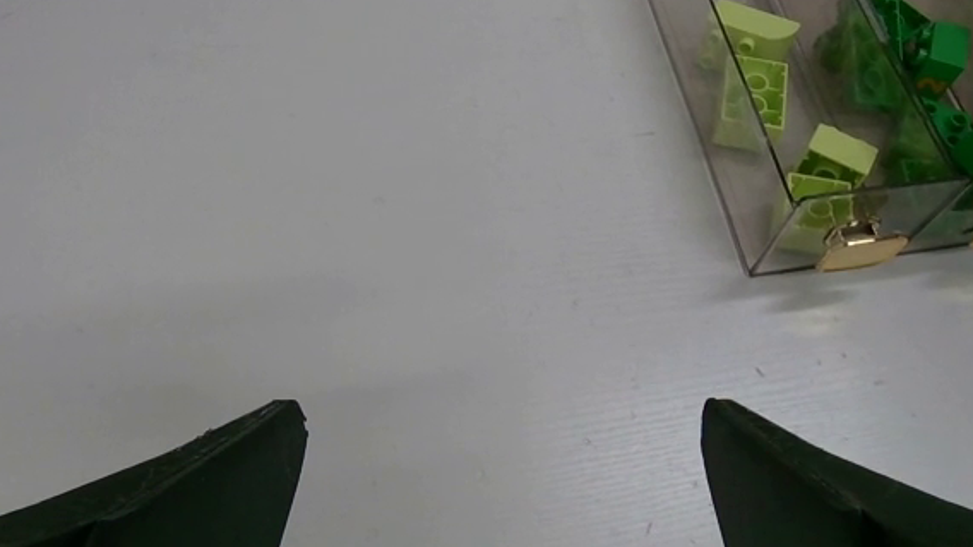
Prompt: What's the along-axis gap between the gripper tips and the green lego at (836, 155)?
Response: 8 in

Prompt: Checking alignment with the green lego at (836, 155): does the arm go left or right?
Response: right

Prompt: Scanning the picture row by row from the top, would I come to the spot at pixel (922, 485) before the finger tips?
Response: no

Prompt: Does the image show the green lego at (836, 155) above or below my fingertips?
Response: above

